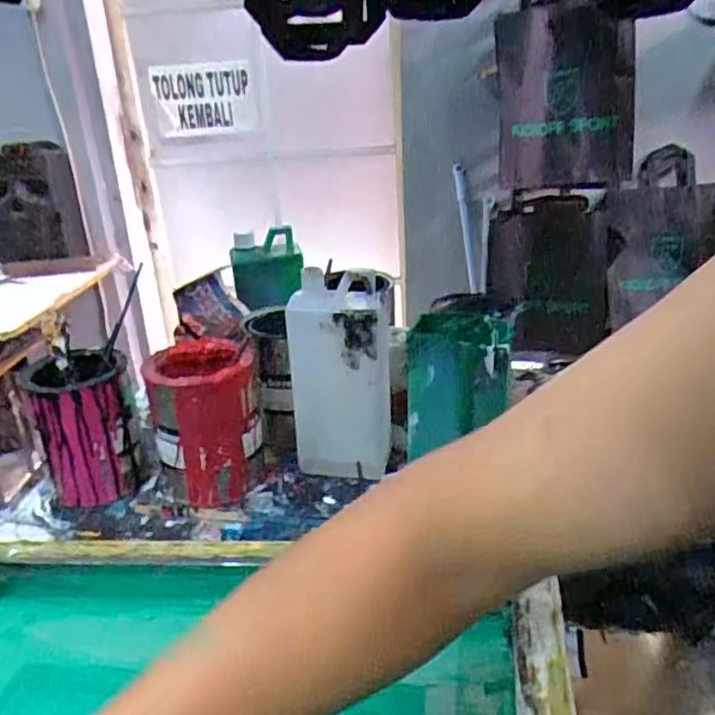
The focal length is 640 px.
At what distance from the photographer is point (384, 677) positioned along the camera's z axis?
1.048 ft

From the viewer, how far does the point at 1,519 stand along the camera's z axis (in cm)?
67.2

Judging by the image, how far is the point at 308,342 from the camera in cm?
64.0

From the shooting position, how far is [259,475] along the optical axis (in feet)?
2.17

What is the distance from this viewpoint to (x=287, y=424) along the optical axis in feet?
2.38

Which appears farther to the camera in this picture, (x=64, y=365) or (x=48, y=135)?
(x=48, y=135)

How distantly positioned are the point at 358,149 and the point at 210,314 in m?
1.54

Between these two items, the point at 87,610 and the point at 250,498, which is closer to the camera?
the point at 87,610

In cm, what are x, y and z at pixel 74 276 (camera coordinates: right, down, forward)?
(-85.1, -24.4, 191.0)

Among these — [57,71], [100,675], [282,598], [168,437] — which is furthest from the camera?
[57,71]

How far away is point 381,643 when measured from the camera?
31.7cm

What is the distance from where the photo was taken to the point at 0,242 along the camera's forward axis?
6.452ft

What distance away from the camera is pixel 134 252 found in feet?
7.10

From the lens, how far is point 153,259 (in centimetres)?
222.5

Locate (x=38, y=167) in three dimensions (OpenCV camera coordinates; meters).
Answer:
(-0.928, -0.553, 1.847)

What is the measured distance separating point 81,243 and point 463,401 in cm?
176.2

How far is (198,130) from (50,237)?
1.891 feet

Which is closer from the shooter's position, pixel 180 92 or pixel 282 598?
pixel 282 598

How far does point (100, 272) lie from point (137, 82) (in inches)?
22.87

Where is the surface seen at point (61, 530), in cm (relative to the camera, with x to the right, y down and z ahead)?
(-30.3, 17.7, 64.9)

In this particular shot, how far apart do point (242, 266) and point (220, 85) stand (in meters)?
1.40

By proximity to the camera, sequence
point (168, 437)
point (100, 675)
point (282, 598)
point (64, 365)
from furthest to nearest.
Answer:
point (64, 365) → point (168, 437) → point (100, 675) → point (282, 598)

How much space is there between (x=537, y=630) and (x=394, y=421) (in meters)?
0.28
